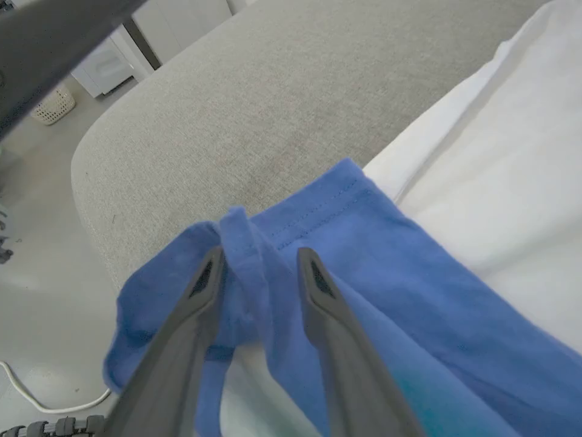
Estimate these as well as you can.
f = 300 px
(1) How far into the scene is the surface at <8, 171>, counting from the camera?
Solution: About 1203 millimetres from the camera.
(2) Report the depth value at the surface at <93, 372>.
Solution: Its depth is about 586 millimetres.
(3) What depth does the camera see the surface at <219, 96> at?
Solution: About 281 millimetres.
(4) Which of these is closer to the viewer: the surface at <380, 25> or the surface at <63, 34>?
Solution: The surface at <63, 34>, it seems.
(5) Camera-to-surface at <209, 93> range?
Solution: Its depth is about 289 millimetres.
